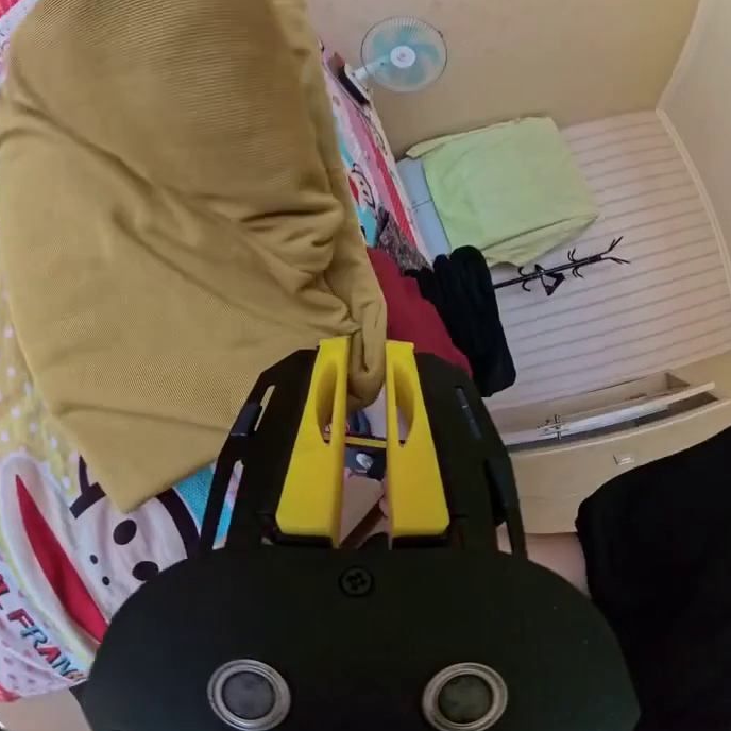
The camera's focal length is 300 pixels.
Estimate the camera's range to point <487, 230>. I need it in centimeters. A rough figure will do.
I'd say 183 centimeters.
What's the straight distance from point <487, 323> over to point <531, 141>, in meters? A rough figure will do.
Around 2.14 meters, point to point.
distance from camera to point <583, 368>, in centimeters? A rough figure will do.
211 centimeters from the camera.
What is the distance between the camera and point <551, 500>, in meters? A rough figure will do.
I'd say 1.23 meters.
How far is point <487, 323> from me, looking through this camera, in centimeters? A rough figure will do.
It's roughly 66 centimeters from the lens.
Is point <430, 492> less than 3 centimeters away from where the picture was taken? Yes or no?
No.
